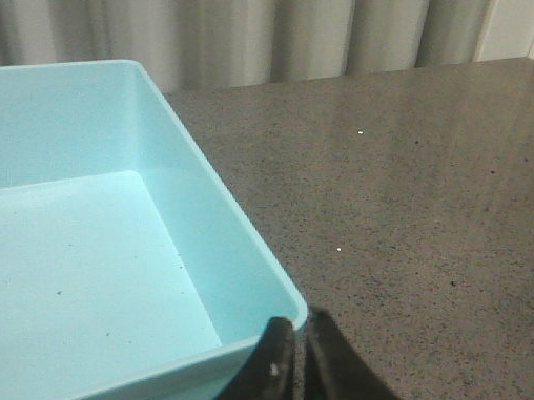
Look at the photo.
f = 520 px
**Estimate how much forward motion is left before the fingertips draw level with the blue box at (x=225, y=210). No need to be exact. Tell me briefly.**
Approximately 16 cm.

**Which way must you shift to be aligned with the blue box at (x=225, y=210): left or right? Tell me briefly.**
Looks like left.

